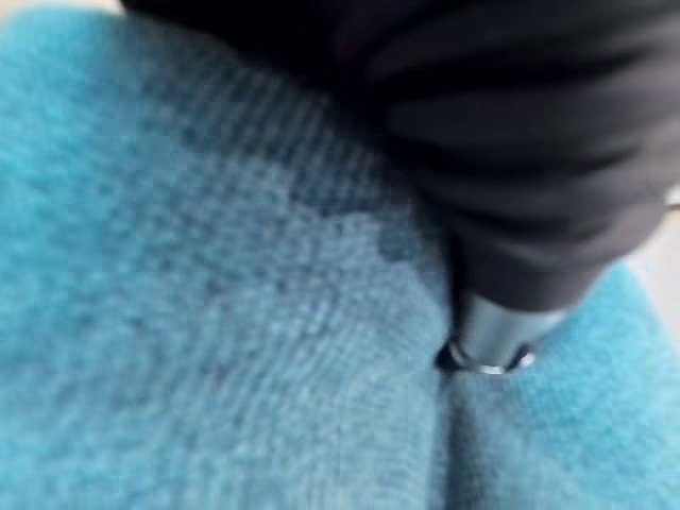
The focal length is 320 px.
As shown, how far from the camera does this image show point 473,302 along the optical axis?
6.7cm

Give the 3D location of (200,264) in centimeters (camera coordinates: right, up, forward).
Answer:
(-2.3, 0.0, 5.0)

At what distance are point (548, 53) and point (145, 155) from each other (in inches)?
2.19

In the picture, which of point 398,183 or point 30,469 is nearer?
point 30,469

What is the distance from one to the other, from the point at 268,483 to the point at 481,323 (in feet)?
0.163

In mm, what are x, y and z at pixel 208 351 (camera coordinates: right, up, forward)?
(-21, -13, 49)

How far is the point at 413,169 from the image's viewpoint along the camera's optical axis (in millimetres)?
62

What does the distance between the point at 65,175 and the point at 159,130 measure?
0.015 meters

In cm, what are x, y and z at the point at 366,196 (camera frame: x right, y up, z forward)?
(0.3, 1.3, 6.1)

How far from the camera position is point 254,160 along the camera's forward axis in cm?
5.4

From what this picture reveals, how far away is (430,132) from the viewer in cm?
4.8

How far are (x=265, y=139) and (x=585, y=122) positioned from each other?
1.80 inches

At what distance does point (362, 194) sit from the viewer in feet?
0.199

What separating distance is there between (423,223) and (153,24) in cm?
5.7

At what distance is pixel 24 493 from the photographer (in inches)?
1.51

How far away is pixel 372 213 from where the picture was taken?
62mm

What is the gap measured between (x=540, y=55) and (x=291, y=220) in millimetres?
40

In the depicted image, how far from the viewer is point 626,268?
81mm

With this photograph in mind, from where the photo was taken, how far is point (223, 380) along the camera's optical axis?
50 mm

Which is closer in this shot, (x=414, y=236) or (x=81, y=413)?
(x=81, y=413)

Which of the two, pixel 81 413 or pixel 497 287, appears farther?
pixel 497 287
